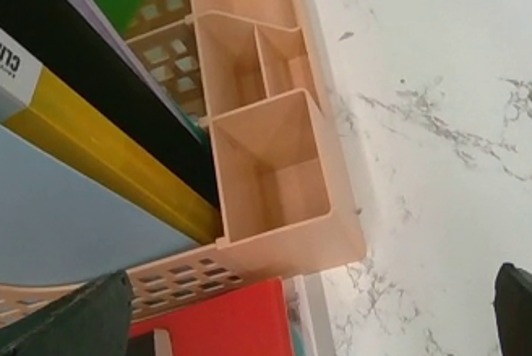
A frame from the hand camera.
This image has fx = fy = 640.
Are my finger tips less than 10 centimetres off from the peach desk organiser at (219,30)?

no

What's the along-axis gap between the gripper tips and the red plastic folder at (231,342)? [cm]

roughly 10.1 centimetres

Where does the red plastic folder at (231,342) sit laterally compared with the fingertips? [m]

0.050 metres left

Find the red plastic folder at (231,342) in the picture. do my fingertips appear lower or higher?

higher

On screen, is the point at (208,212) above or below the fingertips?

above

